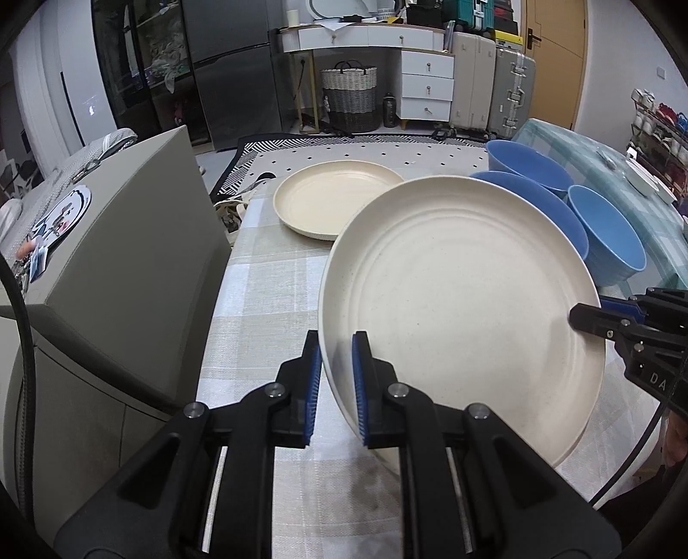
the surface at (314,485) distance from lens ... 17.7 cm
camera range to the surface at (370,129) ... 223.8 cm
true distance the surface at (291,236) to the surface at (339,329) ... 28.1 cm
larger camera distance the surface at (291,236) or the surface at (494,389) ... The surface at (291,236)
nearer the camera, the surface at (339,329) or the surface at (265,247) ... The surface at (339,329)
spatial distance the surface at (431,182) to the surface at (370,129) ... 245.8 cm
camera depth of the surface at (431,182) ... 17.5 cm
